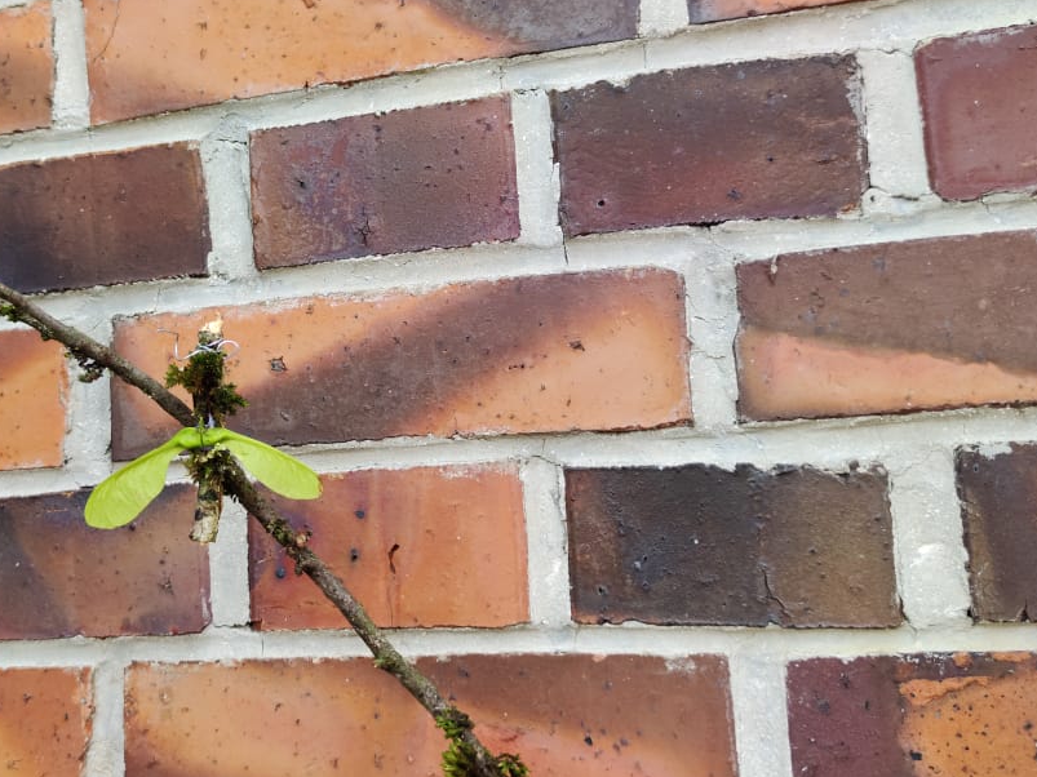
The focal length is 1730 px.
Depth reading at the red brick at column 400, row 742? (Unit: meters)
0.625 metres.
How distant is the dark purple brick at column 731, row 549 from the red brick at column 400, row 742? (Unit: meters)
0.138 metres.
